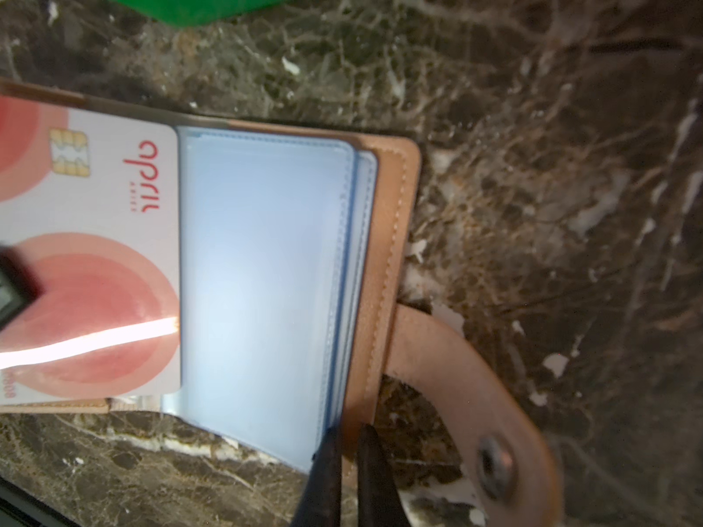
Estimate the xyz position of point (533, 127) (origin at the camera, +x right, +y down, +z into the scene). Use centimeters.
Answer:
(4.4, -3.1, 7.4)

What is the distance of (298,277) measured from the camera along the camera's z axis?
86 mm

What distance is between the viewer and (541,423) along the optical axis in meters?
0.08

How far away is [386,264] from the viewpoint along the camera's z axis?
0.08 meters

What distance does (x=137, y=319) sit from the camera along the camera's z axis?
0.09m

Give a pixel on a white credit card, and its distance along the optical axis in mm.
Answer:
(111, 214), 84 mm

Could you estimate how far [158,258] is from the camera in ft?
0.30

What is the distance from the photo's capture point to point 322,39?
8.3cm

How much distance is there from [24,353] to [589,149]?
6.38 inches

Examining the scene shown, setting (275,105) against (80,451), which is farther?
(80,451)

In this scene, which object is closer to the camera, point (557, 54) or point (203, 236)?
point (557, 54)

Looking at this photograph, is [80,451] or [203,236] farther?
[80,451]

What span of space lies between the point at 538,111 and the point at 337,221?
55mm

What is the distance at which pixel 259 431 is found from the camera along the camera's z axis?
10.2cm

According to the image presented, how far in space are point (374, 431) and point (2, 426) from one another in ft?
0.69

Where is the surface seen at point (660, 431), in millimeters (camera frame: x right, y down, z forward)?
(79, 40, 76)

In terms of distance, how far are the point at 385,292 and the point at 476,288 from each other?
0.03m

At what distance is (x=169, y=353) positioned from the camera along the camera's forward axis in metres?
0.10
